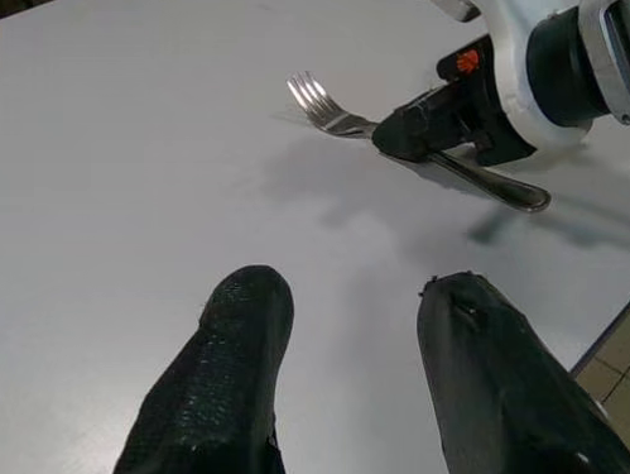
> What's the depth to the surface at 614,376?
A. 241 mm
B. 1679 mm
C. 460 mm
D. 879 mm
D
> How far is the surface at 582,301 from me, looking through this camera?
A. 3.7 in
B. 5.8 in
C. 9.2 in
C
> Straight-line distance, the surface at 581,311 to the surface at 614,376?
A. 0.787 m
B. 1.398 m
A
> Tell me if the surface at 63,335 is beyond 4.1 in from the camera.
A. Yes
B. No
A
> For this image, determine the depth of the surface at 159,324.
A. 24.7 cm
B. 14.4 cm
A
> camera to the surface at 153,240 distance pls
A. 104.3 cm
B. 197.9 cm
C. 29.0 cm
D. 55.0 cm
C
